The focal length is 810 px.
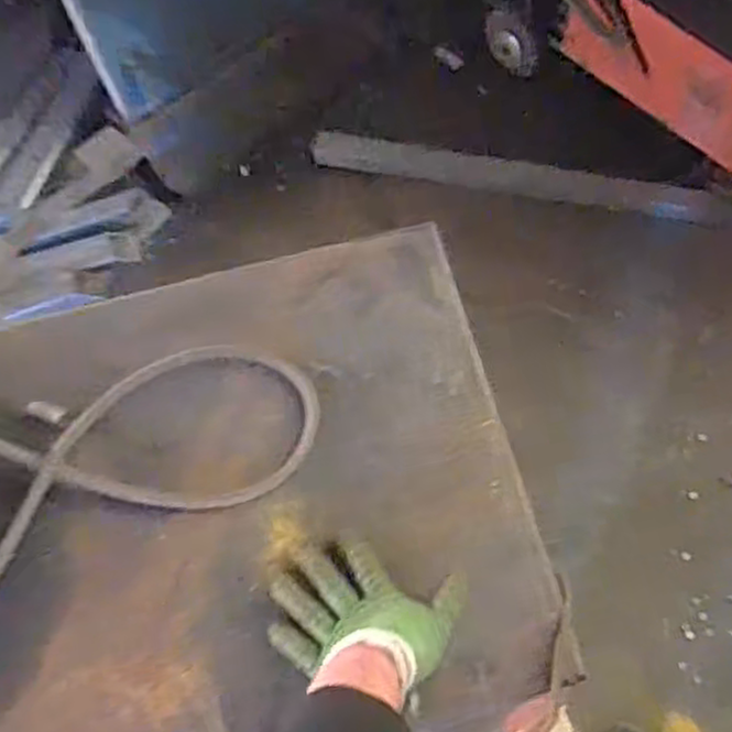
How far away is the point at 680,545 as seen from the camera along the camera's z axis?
1.332 metres

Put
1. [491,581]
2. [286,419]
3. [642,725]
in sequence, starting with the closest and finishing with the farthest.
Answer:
[491,581], [286,419], [642,725]

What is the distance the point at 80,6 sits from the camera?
1.334 metres

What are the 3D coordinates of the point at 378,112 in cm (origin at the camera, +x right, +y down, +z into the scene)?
(3.5, -52.0, 169.4)

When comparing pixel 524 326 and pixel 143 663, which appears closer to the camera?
pixel 143 663

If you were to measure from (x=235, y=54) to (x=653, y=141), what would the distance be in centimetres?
83.4

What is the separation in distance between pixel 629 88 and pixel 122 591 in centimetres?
132.5

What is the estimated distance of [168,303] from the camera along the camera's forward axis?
2.698ft

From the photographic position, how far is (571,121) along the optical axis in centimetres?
166.8

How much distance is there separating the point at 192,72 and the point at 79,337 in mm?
865

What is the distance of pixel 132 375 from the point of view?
0.807 metres

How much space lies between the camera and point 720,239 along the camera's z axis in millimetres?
1522

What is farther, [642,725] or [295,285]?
[642,725]

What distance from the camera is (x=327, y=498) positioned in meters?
0.754

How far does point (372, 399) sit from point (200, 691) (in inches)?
11.63

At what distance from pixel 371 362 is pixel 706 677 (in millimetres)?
895

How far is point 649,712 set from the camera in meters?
1.262

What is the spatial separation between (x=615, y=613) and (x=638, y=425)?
32.9 cm

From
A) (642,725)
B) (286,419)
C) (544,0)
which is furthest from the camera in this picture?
(544,0)

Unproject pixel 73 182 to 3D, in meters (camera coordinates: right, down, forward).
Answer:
(-0.502, -0.321, 1.523)

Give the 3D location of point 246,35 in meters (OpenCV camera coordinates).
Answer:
(-0.207, -0.599, 1.535)

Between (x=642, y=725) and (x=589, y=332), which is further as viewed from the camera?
(x=589, y=332)

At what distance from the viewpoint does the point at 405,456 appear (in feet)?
2.516
